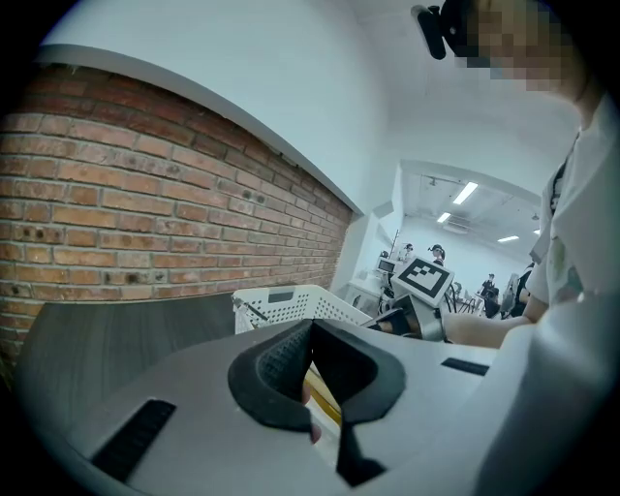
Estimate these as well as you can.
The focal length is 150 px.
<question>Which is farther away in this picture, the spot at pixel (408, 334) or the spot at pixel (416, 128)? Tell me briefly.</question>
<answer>The spot at pixel (416, 128), it's more distant.</answer>
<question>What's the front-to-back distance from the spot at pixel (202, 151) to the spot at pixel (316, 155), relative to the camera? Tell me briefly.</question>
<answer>Looks like 0.253 metres.</answer>
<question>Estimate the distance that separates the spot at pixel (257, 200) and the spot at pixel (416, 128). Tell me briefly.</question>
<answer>Best guess: 1.899 metres.</answer>
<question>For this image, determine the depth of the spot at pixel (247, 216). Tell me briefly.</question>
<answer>It's roughly 0.602 metres from the lens.</answer>
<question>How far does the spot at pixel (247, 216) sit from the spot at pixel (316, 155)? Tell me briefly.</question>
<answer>Straight line: 0.430 metres.</answer>
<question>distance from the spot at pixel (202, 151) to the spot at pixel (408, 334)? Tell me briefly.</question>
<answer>That's roughly 0.684 metres.</answer>
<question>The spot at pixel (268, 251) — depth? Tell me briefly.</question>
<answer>0.754 metres from the camera.</answer>
